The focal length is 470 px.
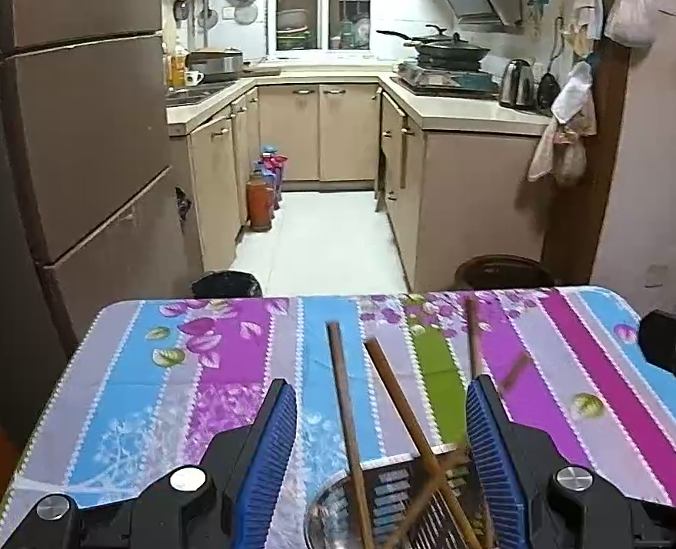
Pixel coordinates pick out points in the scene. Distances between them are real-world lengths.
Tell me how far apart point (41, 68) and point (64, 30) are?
9.2 centimetres

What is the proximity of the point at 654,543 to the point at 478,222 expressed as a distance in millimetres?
1744

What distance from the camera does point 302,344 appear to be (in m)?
0.57

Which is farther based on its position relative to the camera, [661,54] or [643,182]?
[643,182]

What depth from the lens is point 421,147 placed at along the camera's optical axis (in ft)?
5.35

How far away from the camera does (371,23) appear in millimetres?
3198

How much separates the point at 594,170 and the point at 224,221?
1565 millimetres

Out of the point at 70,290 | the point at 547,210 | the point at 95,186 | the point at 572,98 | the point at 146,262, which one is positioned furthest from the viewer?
the point at 547,210

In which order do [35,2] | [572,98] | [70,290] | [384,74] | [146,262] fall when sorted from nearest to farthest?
[35,2] → [70,290] → [146,262] → [572,98] → [384,74]

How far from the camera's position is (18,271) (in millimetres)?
710

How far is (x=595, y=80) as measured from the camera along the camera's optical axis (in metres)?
1.25

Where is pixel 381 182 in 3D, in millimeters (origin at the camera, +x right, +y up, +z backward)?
(266, 564, -2868)

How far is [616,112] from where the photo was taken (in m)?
1.23

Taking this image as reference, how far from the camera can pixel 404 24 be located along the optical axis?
9.989 ft

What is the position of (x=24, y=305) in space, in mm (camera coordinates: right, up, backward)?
(-587, -60, -742)

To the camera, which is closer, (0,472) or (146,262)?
(0,472)

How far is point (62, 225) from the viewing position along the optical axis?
2.375 feet

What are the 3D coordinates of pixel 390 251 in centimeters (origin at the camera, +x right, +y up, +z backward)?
(27.1, 12.2, -245.5)

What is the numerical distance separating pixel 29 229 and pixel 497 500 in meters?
0.81

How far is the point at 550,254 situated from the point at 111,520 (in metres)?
1.89

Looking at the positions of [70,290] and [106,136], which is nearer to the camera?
[70,290]

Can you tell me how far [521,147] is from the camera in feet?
5.11

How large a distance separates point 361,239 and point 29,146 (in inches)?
81.00
